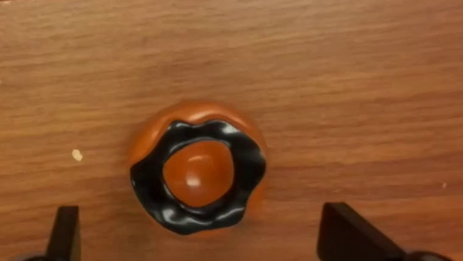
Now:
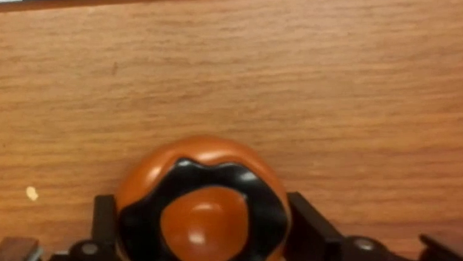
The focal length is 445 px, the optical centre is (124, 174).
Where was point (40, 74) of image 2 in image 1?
[79, 49]
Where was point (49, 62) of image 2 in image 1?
[86, 38]
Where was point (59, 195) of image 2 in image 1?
[101, 154]
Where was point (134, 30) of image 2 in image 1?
[160, 5]
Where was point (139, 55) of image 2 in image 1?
[165, 28]
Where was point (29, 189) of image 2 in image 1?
[75, 151]
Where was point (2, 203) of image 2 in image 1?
[52, 165]
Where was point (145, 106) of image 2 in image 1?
[173, 73]
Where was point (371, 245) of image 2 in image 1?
on the gripper
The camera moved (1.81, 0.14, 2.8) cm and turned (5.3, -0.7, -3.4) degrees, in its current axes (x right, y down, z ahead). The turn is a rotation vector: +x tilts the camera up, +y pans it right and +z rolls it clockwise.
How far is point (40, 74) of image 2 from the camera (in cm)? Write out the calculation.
In image 1: (79, 49)
Lens distortion: small
Corrected for the turn = (79, 49) rotated by (-5.3, 0.7, 3.4) degrees = (92, 90)
Disparity in x = 92 - 40 = 52 px
Pixels from centre = 92 - 124 = -32 px
Depth = (focal length * move right - pixels from centre * move ahead) / disparity = (445 * 1.81 - (-32) * 2.8) / 52 = (805.45 - (-89.6)) / 52 = 895.05 / 52 = 17.2 cm
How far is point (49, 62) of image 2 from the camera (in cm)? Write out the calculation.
In image 1: (86, 38)
Lens distortion: small
Corrected for the turn = (86, 38) rotated by (-5.3, 0.7, 3.4) degrees = (99, 80)
Disparity in x = 99 - 49 = 50 px
Pixels from centre = 99 - 124 = -25 px
Depth = (focal length * move right - pixels from centre * move ahead) / disparity = (445 * 1.81 - (-25) * 2.8) / 50 = (805.45 - (-70)) / 50 = 875.45 / 50 = 17.5 cm
